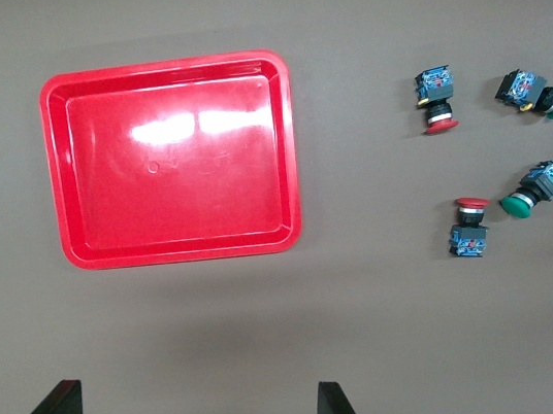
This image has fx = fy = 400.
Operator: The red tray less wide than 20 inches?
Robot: yes
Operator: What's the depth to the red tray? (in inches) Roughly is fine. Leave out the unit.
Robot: 22
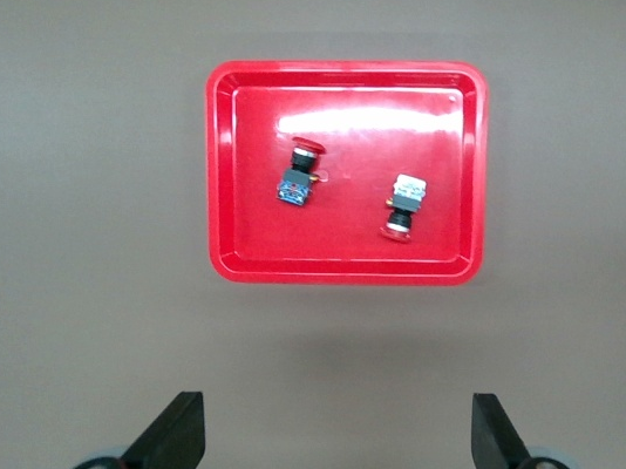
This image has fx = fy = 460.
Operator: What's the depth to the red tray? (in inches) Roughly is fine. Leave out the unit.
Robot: 22
